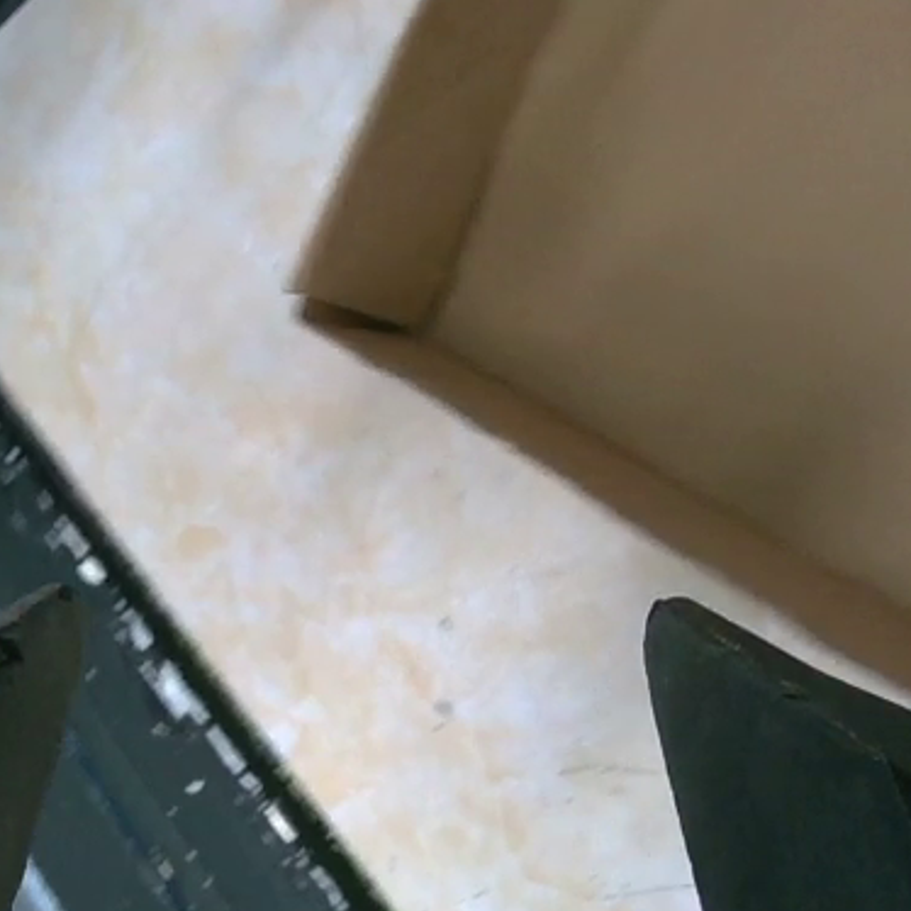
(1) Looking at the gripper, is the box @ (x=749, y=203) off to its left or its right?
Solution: right
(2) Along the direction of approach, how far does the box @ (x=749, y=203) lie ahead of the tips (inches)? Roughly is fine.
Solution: ~6 in
